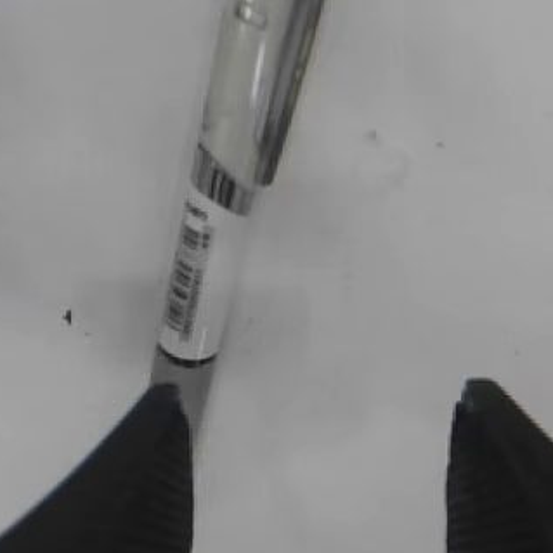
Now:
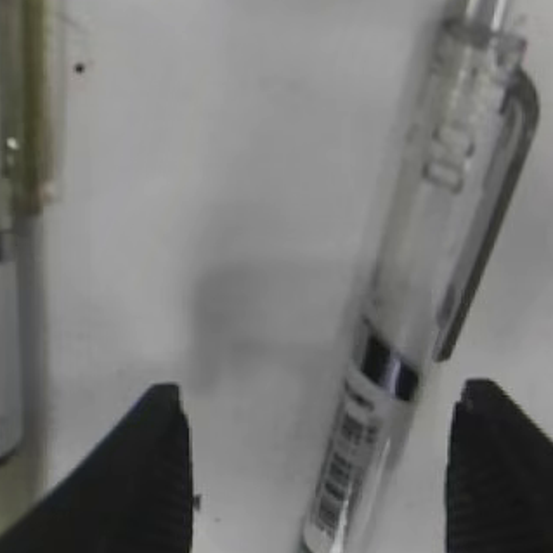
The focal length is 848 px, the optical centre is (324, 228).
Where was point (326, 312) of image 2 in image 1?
[170, 143]
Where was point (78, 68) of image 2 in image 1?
out of view
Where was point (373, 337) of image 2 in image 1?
[206, 160]
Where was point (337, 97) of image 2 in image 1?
out of view
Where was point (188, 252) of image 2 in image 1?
[49, 87]
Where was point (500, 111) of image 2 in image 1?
out of view
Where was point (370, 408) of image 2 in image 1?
[204, 217]
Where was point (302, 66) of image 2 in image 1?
out of view
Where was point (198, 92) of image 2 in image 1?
out of view
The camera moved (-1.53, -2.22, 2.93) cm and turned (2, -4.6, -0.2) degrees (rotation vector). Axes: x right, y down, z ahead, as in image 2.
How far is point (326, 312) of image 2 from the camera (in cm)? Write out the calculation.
Same point in image 1: (170, 143)
Lens distortion: small
With the camera's turn undone = (170, 143) rotated by (-2, 4.6, 0.2) degrees = (240, 173)
Parallax in y = 173 − 312 = -139 px
Pixels from centre = 173 − 228 = -55 px
Depth = (focal length × move down − pixels from centre × move ahead) ÷ parallax = (848 × (-2.22) − (-55) × 2.93) ÷ (-139) = (-1882.56 − (-161.15)) ÷ (-139) = -1721.41 ÷ (-139) = 12.4 cm
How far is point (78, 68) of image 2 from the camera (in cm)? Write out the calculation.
Same point in image 1: out of view, so can't triangulate
Depth by eye ≈ 10.7 cm
